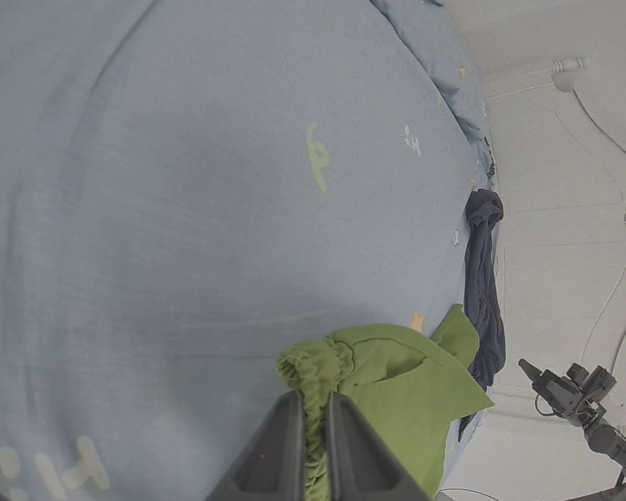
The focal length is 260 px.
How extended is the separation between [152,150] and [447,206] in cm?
43.3

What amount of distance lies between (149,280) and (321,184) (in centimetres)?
12.8

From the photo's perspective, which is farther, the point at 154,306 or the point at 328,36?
the point at 328,36

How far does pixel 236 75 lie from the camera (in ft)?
0.443

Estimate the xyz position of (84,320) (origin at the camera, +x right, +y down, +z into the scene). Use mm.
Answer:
(-90, 27, 78)

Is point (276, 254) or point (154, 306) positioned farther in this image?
point (276, 254)

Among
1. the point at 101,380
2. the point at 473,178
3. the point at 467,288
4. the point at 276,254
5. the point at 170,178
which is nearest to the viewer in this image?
the point at 101,380

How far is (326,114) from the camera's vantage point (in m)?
0.192

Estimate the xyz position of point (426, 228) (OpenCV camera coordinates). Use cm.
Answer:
(15.2, -3.1, 32.6)

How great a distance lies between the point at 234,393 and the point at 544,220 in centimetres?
106.7

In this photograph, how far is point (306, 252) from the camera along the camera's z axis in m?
0.167

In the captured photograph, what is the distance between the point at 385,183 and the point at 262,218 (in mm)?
156

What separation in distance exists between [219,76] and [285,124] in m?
0.052

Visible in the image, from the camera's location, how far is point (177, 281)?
4.25 inches

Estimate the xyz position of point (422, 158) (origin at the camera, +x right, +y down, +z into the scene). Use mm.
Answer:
(156, -132, 338)

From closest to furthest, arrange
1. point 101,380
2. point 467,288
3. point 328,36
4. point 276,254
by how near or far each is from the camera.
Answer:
point 101,380, point 276,254, point 328,36, point 467,288

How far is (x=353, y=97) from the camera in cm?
22.3

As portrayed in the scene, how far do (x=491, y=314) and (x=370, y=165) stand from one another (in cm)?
55.9

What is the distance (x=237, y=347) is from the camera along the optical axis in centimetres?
12.6

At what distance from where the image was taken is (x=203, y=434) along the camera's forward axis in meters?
0.106

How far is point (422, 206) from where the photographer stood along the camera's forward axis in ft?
1.049

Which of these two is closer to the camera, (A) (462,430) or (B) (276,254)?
(B) (276,254)

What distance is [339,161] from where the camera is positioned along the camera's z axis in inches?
7.83
